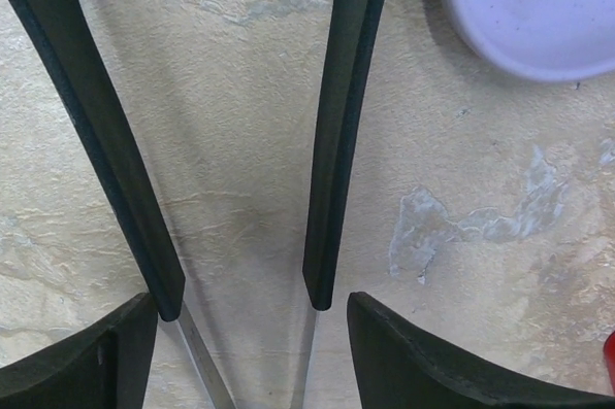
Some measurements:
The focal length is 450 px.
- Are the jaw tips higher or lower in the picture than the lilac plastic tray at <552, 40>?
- Lower.
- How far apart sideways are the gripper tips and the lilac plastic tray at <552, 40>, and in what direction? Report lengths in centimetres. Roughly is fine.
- Right by 8 centimetres.
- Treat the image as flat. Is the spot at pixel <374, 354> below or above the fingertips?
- Below.
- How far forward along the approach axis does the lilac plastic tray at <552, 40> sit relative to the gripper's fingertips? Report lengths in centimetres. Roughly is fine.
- 3 centimetres.
